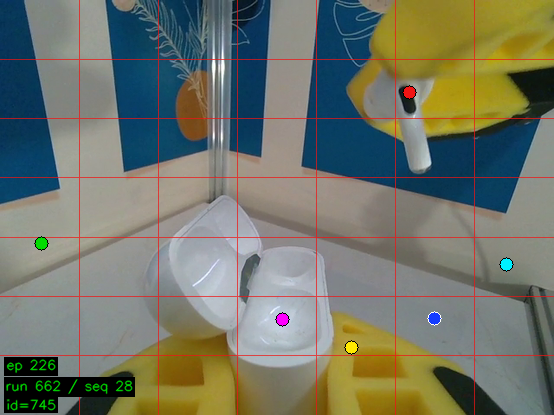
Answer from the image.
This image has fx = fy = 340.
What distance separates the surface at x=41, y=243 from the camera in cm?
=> 56.1
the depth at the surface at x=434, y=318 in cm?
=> 52.3
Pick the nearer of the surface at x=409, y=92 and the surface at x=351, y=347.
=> surface at x=351, y=347
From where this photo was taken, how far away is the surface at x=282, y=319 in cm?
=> 6.6
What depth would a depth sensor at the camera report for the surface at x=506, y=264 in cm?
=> 63.8
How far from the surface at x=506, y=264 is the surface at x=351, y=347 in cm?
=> 71.3
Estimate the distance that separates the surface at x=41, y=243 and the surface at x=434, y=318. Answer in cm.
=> 64.7
